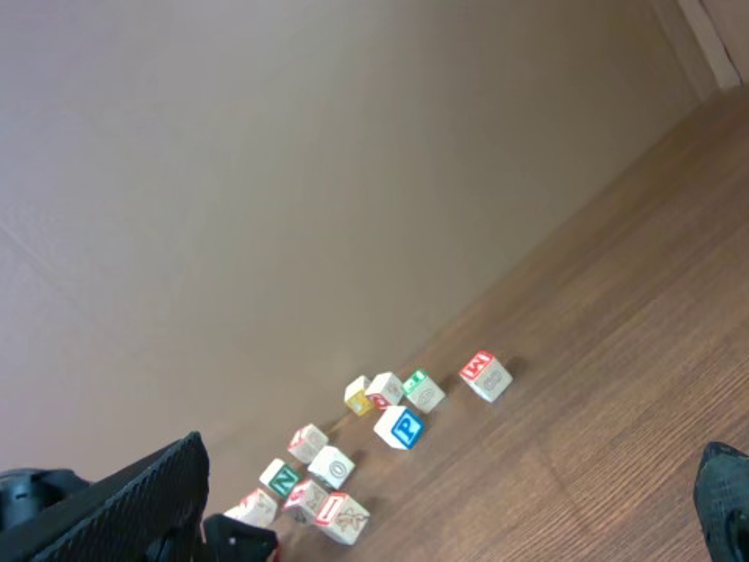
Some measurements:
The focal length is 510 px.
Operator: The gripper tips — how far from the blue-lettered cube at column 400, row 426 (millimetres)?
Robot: about 412 mm
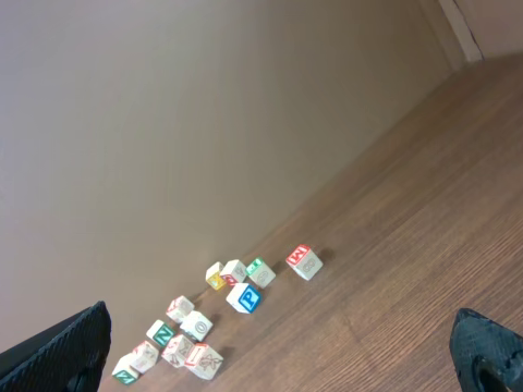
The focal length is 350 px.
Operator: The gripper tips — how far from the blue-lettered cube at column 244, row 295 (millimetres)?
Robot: about 411 mm
